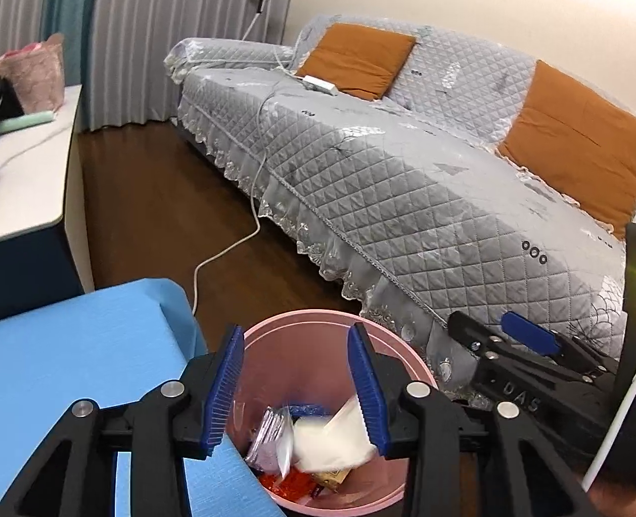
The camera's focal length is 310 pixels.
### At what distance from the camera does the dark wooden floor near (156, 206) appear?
From the lens, the dark wooden floor near (156, 206) is about 99.1 cm away.

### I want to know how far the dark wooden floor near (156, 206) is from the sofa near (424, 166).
The 3D distance between the dark wooden floor near (156, 206) and the sofa near (424, 166) comes to 89.6 cm.

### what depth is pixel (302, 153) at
The z-distance from the camera to pixel (302, 153) is 72.1 cm.

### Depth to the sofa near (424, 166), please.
The distance from the camera to the sofa near (424, 166) is 52.8 cm.

